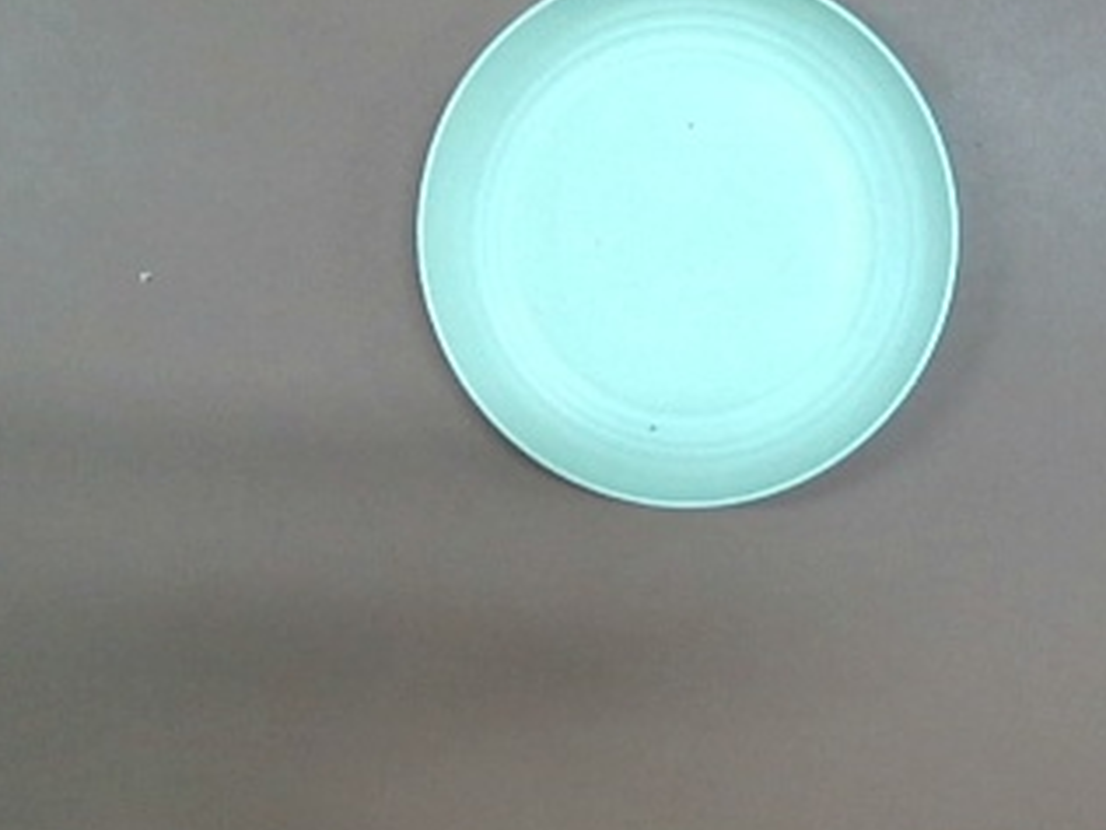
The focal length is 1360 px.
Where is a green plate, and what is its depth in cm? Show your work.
Pixel: (691, 232)
Opposite edges: (444, 355), (929, 112)
Size in the image = √((929 - 444)² + (355 - 112)²) = 542 px
True size ≈ 22.5 cm
Depth = focal length · true size / size in the image = 1360 · 22.5 / 542 = 56.5 cm
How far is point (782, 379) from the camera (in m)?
0.583
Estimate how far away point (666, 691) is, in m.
0.614
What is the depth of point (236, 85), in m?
0.577
